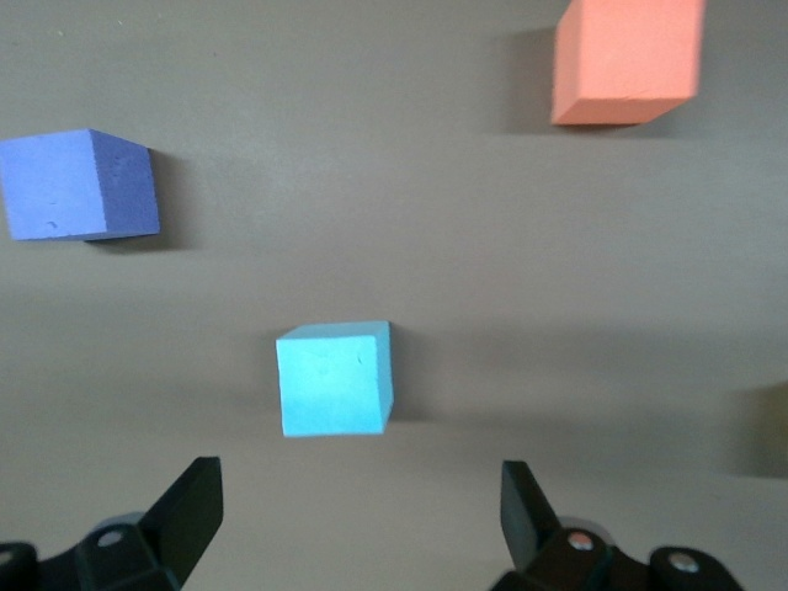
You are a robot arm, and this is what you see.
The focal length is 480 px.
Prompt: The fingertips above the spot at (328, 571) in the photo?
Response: Yes.

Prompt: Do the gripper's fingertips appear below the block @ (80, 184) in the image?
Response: Yes.

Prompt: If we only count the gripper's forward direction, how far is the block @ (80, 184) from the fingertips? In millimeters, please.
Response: 134mm.

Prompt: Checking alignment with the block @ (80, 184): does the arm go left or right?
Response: Left.

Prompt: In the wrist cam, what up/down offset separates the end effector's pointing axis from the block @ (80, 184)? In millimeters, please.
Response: Up: 113mm.

